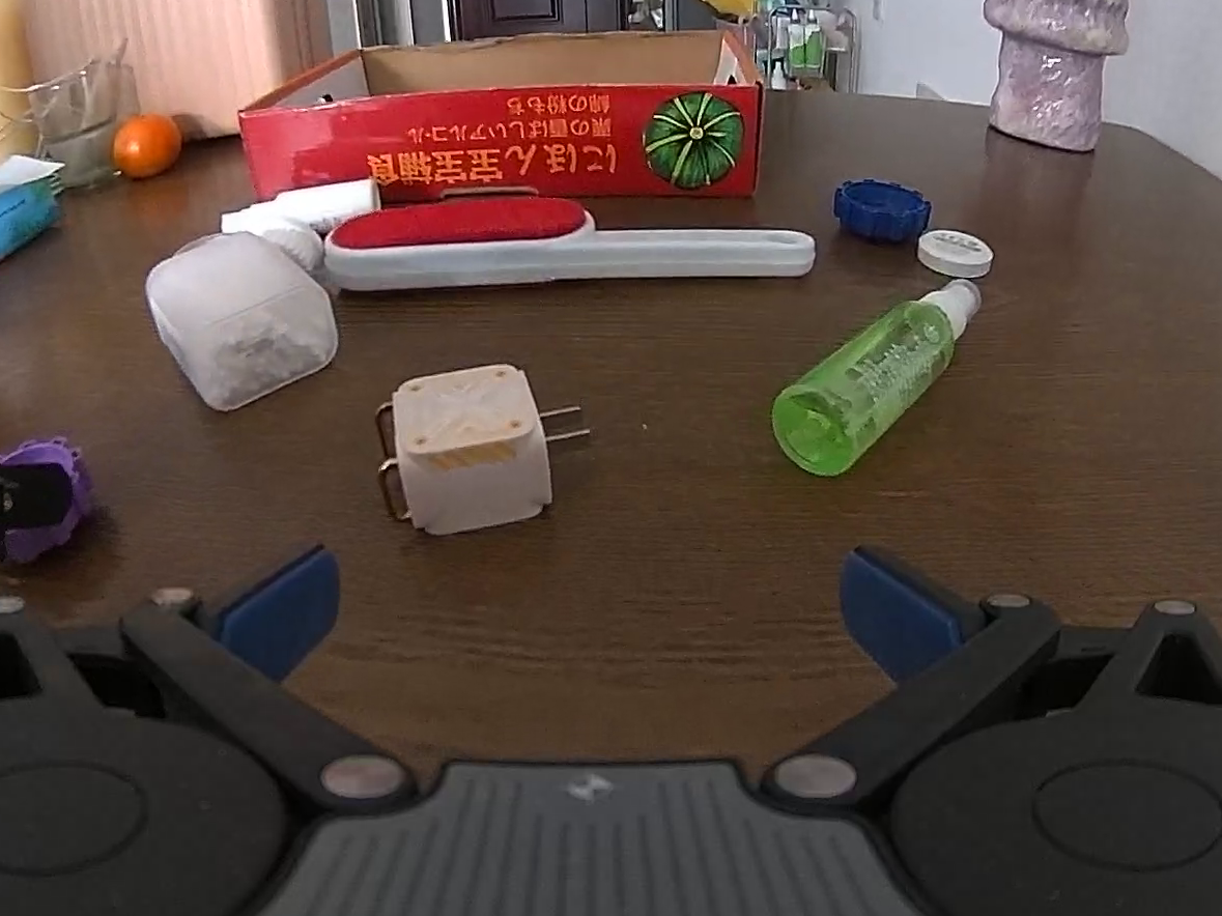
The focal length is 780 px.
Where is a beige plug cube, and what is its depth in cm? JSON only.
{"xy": [469, 452], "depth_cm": 21.2}
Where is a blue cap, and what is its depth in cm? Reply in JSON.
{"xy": [881, 210], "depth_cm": 37.7}
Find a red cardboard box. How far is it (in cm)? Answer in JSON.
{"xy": [506, 138], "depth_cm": 43.6}
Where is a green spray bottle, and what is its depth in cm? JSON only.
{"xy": [874, 382], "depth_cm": 23.8}
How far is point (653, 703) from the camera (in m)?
0.17
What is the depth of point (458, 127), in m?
0.43
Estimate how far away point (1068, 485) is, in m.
0.23
